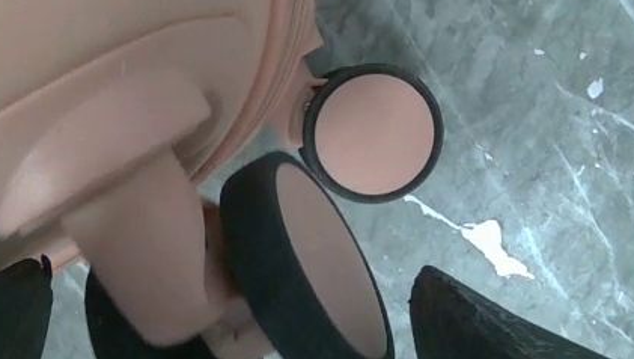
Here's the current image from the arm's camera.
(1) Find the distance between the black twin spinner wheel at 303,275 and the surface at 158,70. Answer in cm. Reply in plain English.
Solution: A string stretched from the black twin spinner wheel at 303,275 to the surface at 158,70 would measure 4.5 centimetres.
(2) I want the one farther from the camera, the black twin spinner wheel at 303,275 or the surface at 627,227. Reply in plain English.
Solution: Of the black twin spinner wheel at 303,275 and the surface at 627,227, the one farther from the camera is the surface at 627,227.
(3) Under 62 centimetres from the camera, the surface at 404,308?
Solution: Yes
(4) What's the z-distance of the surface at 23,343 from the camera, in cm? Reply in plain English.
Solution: The distance between the lens and the surface at 23,343 is 12.5 centimetres.
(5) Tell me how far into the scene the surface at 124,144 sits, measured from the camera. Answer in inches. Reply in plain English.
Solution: In camera coordinates, the surface at 124,144 has a depth of 4.1 inches.
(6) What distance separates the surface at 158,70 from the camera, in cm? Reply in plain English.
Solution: The distance from the camera to the surface at 158,70 is 11.3 centimetres.
